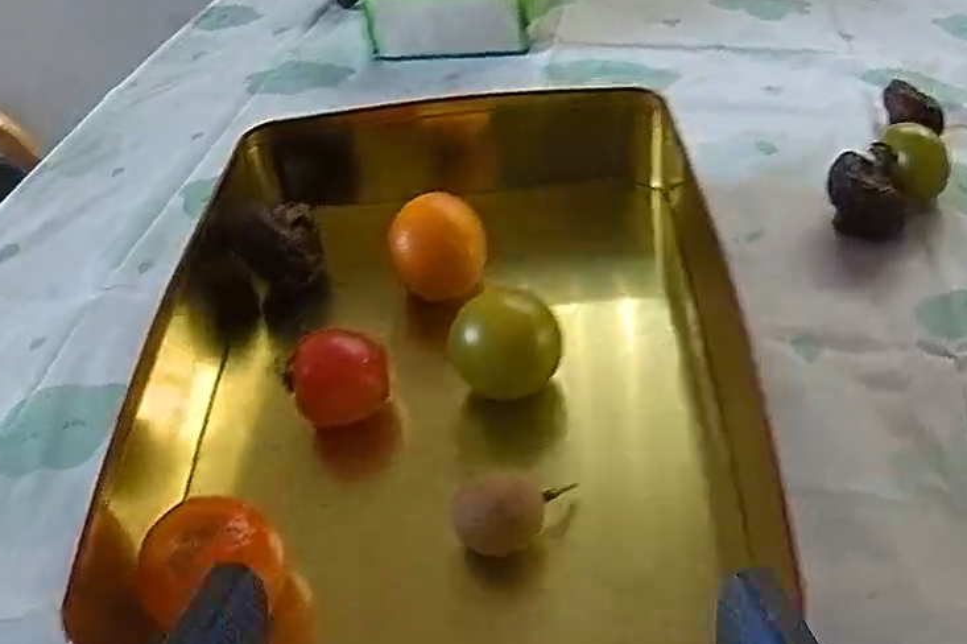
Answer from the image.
3D dist the wrinkled dark fruit at (906, 103) to the green tomato at (503, 335): 0.250 m.
camera-to-wrinkled dark fruit at (906, 103) distance: 0.344 m.
the green tomato at (503, 335)_width: 0.036 m.
